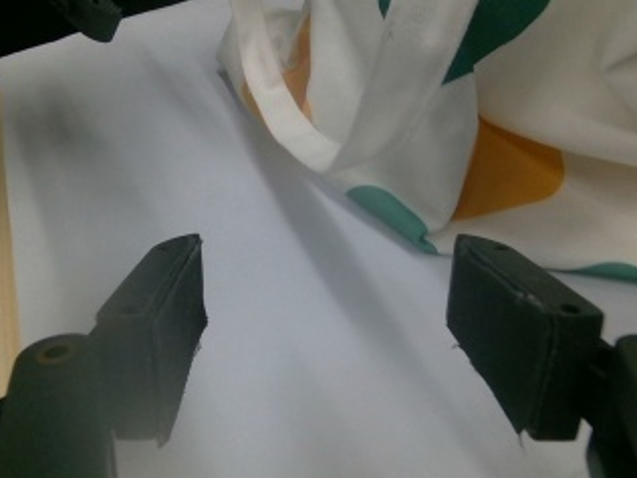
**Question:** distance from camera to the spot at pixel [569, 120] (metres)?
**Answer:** 0.207m.

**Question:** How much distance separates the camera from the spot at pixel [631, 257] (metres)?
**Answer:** 0.224m.

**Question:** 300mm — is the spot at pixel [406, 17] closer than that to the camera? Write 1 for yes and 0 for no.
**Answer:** 1

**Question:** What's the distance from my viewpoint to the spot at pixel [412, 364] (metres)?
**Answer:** 0.207m.

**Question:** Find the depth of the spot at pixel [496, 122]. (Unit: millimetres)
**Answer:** 236mm.

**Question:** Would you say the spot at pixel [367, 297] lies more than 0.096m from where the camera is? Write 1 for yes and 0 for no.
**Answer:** 1

